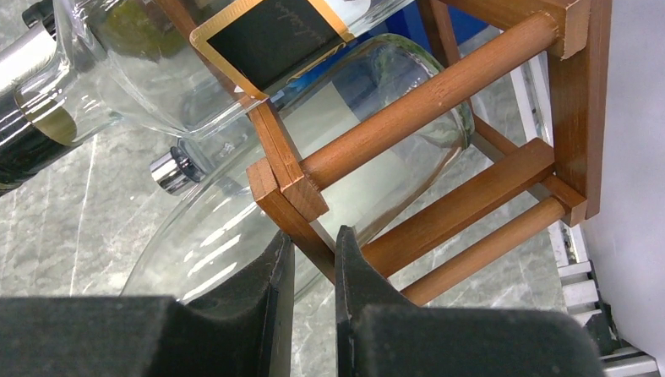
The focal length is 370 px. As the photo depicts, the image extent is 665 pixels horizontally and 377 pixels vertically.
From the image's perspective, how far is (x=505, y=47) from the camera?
12.1cm

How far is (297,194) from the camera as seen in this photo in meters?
0.119

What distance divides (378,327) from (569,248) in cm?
40.0

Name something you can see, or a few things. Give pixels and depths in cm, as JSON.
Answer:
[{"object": "reddish-brown bars", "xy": [440, 79], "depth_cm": 12.3}]

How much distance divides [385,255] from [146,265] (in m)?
0.131

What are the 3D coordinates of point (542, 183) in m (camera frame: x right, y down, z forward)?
(0.105, -0.003, 0.183)

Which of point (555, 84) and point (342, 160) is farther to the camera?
point (555, 84)

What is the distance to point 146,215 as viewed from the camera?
363mm

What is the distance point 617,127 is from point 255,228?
305mm

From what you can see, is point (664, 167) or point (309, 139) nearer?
point (309, 139)

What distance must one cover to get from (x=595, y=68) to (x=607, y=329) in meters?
0.340

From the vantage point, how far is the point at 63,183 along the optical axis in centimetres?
36.8

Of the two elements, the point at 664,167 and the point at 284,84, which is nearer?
the point at 284,84

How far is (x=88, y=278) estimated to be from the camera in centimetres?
36.5

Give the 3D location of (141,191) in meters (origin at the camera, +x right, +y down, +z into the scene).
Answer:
(-0.191, 0.003, 0.363)

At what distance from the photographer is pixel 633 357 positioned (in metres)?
0.343

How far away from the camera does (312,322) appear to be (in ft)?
1.158

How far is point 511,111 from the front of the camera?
34.6 centimetres
